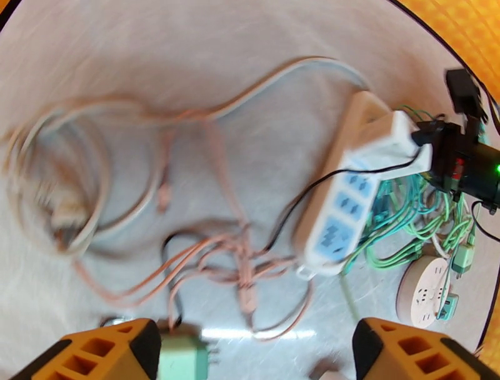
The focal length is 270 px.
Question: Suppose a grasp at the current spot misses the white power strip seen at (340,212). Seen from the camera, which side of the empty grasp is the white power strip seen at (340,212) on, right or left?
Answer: right

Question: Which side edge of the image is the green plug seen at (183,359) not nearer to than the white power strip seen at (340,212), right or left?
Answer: right

